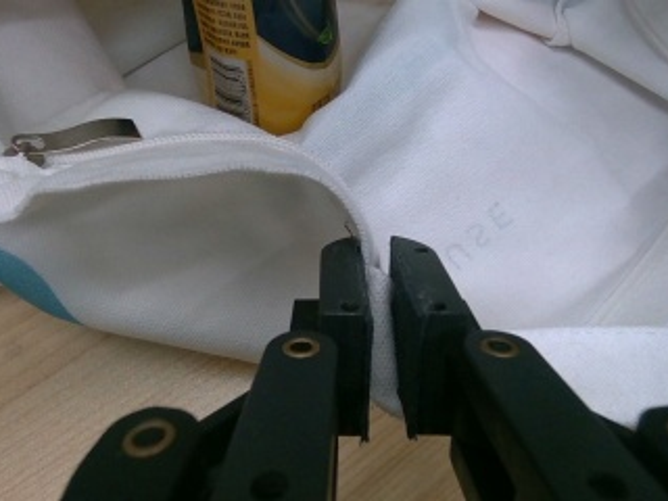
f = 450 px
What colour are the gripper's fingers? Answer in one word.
Black
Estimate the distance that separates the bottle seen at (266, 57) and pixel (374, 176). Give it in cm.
5.6 centimeters
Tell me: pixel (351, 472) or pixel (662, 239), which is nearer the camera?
Pixel (351, 472)
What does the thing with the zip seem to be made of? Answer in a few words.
Woven fabric, like canvas
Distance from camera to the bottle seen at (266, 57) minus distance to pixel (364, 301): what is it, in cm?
7.3 centimeters
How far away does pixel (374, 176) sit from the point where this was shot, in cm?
14.3 centimeters
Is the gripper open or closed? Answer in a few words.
Nearly closed, pinching the fabric
